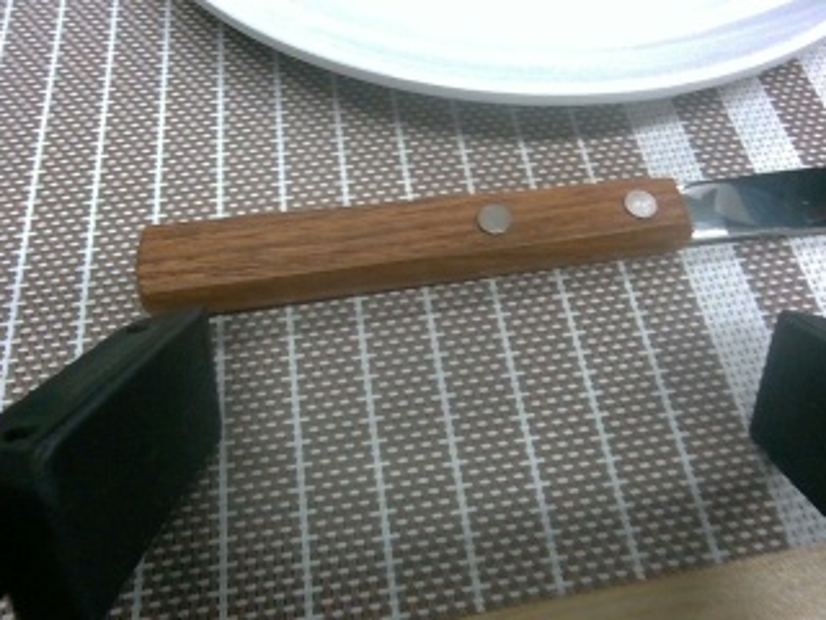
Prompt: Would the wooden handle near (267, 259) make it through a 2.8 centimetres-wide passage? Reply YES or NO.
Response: YES

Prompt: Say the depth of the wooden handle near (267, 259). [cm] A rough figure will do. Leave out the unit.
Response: 10

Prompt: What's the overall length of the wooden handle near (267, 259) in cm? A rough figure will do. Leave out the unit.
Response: 10

